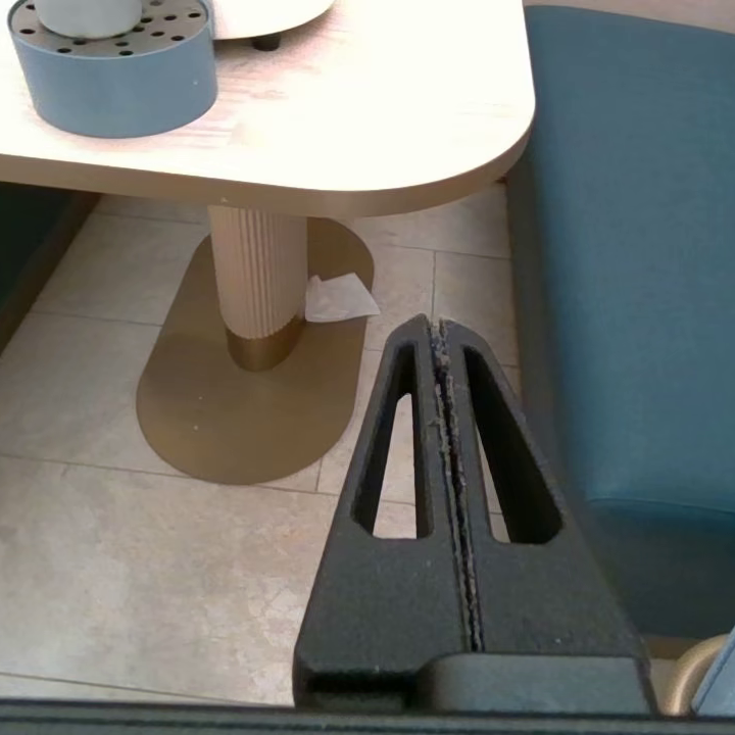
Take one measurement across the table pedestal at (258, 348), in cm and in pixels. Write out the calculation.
Real span: about 38.1 cm
Edges: (161, 332), (359, 366)
Apparent span = sqrt((359 - 161)^2 + (366 - 332)^2) = 201 px
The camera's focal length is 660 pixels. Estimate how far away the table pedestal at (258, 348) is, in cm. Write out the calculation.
Distance from the camera = focal length * real span / apparent span = 660 * 38.1 / 201 = 125.1 cm
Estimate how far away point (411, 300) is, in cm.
133.3
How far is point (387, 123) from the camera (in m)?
0.432
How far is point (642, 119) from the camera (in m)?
1.041
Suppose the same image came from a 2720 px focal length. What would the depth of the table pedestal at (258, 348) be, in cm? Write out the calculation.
Distance from the camera = focal length * real span / apparent span = 2720 * 38.1 / 201 = 515.6 cm
